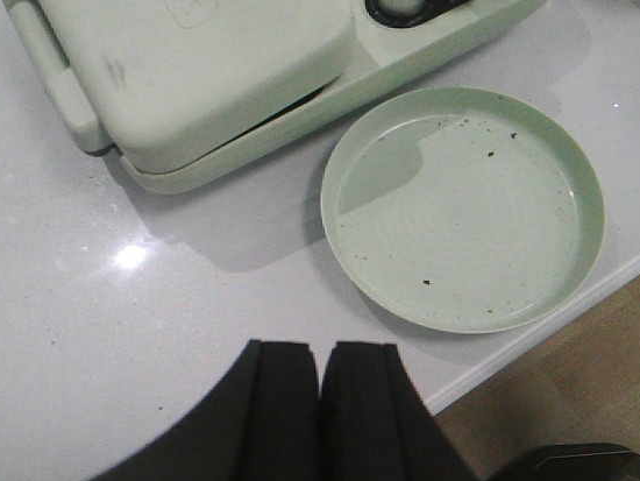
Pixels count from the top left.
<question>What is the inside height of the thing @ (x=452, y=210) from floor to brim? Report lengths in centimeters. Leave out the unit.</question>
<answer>1.4</answer>
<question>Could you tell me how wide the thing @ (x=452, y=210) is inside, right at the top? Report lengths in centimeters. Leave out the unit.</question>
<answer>17.6</answer>
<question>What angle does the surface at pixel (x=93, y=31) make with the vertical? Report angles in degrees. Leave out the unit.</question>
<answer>82</answer>
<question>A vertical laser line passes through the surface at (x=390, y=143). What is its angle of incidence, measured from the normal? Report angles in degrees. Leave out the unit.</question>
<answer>3</answer>
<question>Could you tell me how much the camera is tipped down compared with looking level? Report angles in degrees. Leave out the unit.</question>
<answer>65</answer>
